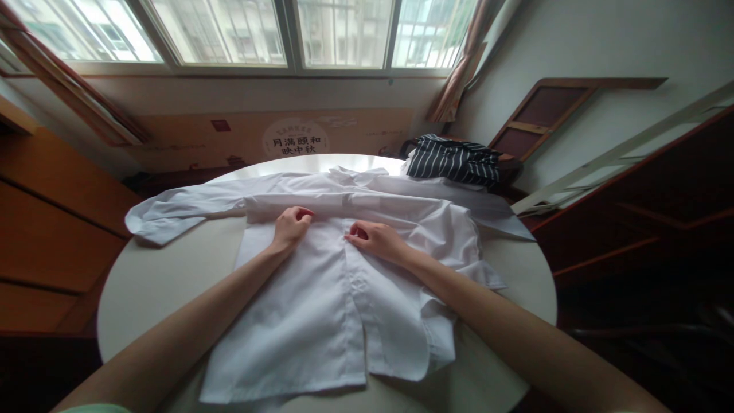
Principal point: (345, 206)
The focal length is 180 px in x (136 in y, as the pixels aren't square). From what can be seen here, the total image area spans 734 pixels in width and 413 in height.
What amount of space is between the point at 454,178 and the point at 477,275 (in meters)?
0.246

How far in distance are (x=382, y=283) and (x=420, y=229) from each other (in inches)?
5.68

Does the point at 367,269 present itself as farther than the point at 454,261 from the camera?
No

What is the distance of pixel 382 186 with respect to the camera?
0.464m

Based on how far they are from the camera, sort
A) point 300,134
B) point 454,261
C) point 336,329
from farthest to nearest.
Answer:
1. point 300,134
2. point 454,261
3. point 336,329

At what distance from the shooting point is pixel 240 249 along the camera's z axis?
32.7cm

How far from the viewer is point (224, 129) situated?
1296 mm

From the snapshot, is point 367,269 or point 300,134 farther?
point 300,134

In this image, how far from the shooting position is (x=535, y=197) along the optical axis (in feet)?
3.384

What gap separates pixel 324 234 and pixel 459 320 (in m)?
0.255

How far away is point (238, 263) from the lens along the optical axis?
305 mm

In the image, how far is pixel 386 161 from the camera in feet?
5.731

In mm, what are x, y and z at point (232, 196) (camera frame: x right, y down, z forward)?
(-276, -33, 444)

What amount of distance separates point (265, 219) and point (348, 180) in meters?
0.248

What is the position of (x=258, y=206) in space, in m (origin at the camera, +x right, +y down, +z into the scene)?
(-0.186, 0.001, 0.390)

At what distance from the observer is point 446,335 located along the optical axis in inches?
7.27

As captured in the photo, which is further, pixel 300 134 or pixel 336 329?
pixel 300 134

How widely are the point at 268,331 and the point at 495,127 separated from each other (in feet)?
6.740

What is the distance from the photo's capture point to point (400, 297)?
0.227 metres

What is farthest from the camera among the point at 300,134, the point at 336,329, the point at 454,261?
the point at 300,134

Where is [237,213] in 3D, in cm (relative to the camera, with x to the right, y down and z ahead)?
(-23.9, 2.1, 40.1)

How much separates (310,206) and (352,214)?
9.4 cm

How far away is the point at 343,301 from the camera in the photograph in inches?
9.91
